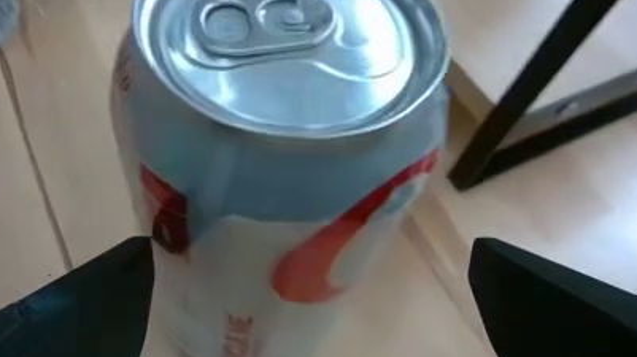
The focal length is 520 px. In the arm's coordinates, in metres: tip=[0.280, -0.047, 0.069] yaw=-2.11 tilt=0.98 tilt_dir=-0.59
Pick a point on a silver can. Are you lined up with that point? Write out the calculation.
Silver can: at (281, 94)
Where the gripper would land if lowered straight down: (328, 266)
Gap right in the image ≈ -0.014 m
Gap up in the image ≈ 0.007 m
Image right, in the arm's axes = (cos(yaw), sin(yaw)) = (cos(-2.11), sin(-2.11)) = (-0.513, -0.858)
Image up, in the arm's axes = (-sin(yaw), cos(yaw)) = (0.858, -0.513)
Move = gap right × image right + gap up × image up = -0.014 × (-0.513, -0.858) + 0.007 × (0.858, -0.513) = (0.013, 0.008) m
Goal = tip + move = (0.280, -0.047) + (0.013, 0.008) = (0.293, -0.039) m
Length of the move = √(0.013² + 0.008²) = 0.015 m
Lined up (within 0.02 m)? 0.015 < 0.02, so yes
